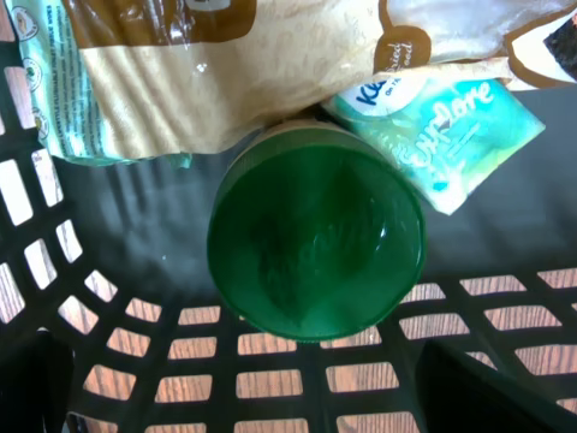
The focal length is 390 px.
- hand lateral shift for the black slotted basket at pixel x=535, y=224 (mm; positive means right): 149
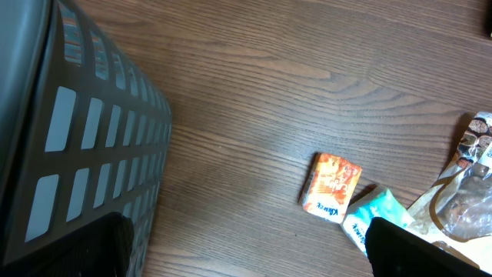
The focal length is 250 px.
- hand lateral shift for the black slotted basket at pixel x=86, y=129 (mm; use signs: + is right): -78
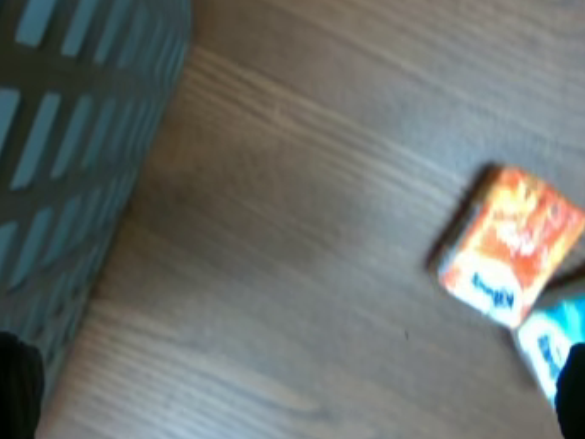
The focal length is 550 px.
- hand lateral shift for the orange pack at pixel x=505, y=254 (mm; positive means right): 115
